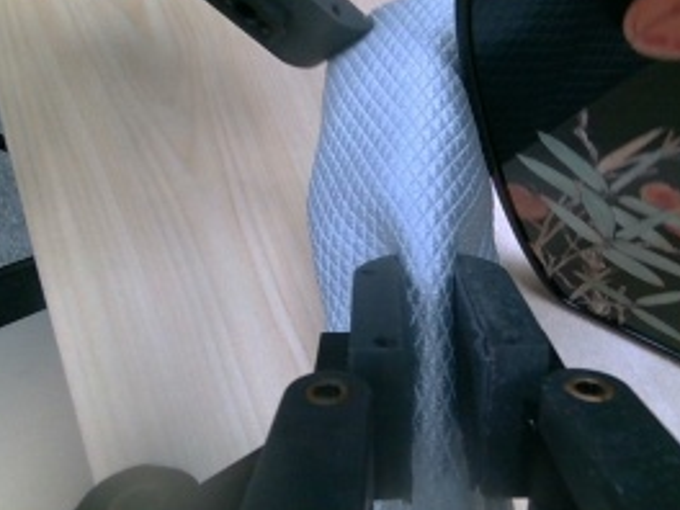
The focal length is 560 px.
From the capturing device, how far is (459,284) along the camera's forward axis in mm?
88

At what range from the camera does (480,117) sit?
110 millimetres

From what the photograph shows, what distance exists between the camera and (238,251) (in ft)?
0.685

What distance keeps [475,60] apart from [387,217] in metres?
0.031

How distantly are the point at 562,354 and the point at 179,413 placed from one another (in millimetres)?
132

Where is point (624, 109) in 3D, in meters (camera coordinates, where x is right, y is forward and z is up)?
(0.052, 0.100, 0.027)

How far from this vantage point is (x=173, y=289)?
8.25 inches

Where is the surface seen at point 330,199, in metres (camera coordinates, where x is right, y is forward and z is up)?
(-0.001, 0.100, 0.010)

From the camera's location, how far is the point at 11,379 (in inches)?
12.13

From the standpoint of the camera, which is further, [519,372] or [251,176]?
[251,176]

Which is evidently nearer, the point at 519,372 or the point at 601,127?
the point at 519,372

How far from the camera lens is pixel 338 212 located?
0.099m

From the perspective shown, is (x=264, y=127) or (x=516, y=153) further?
(x=264, y=127)

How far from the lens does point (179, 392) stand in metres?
0.199

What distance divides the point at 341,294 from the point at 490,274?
0.085ft

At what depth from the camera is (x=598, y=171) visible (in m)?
0.117

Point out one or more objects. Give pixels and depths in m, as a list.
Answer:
- cloth [400,181]: 0.094 m

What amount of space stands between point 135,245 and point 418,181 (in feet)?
0.507
